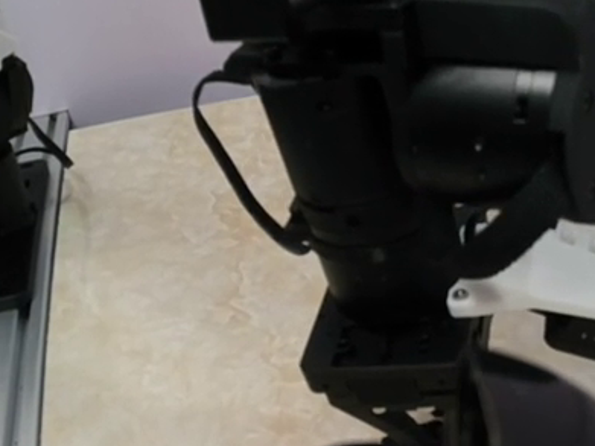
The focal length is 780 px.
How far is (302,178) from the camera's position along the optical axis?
27.1 centimetres

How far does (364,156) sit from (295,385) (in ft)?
0.630

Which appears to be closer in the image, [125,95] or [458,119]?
[458,119]

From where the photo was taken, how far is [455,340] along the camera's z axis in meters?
0.280

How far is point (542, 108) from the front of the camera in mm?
196

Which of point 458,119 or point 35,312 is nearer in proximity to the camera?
point 458,119

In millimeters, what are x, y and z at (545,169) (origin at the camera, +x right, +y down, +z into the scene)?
(65, -14, 198)

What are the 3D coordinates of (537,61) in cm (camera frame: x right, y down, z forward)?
(6.3, -4.3, 19.8)

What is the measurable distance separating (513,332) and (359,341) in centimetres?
16.5

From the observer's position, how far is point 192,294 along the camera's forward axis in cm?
48.8

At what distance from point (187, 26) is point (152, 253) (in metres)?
0.306

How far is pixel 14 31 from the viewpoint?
0.720 metres

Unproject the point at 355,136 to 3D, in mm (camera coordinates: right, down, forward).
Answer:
(19, -28, 250)

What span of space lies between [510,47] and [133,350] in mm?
317

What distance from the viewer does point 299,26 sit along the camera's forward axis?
0.231 m

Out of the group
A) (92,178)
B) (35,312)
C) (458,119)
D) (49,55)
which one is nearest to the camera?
(458,119)

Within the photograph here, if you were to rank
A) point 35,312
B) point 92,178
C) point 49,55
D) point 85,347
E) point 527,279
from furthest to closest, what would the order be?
point 49,55 > point 92,178 > point 35,312 > point 85,347 > point 527,279

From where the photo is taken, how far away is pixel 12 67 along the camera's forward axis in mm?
501

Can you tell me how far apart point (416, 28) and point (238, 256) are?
1.052 feet

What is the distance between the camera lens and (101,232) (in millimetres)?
565

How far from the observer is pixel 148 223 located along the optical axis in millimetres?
567

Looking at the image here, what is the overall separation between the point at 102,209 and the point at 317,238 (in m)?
0.342

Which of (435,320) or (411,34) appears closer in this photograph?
(411,34)
